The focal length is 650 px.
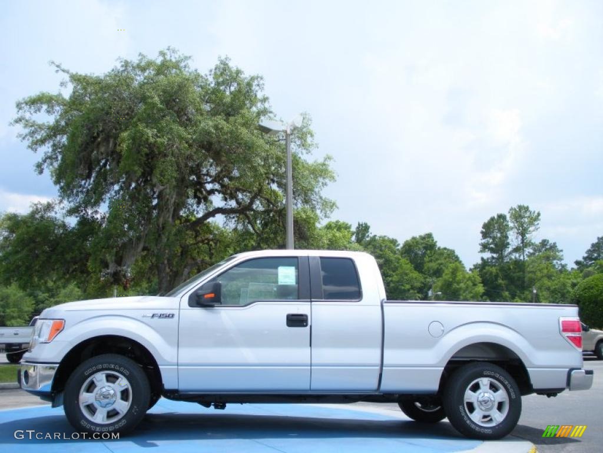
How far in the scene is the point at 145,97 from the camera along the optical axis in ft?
65.3

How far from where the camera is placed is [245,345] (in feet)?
22.0

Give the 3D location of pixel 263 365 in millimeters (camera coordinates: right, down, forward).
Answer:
(-390, 1431, 6672)

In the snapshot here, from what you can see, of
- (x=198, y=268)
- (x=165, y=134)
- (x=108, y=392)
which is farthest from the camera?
(x=198, y=268)

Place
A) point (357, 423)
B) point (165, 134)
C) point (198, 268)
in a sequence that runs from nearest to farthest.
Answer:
point (357, 423) < point (165, 134) < point (198, 268)

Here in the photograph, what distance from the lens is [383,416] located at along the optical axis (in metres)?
9.47

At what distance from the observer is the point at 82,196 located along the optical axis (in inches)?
838

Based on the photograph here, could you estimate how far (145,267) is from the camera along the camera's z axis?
83.4ft

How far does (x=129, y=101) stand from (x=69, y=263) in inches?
227

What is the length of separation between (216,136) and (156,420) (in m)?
12.8

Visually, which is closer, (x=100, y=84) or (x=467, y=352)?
(x=467, y=352)

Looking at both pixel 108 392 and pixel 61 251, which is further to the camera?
pixel 61 251

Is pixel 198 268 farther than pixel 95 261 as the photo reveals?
Yes

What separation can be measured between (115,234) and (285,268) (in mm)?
13401

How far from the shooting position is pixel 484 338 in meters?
7.00

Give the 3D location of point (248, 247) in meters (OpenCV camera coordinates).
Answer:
(-1.95, 0.76, 23.75)

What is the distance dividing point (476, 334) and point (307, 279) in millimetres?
1915

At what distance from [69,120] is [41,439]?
1652 centimetres

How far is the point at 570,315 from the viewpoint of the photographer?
7191 mm

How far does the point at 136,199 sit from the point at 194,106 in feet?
11.3

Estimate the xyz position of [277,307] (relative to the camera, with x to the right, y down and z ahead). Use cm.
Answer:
(-26, 85, 683)

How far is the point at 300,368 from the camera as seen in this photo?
264 inches

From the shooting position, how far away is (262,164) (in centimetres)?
2039
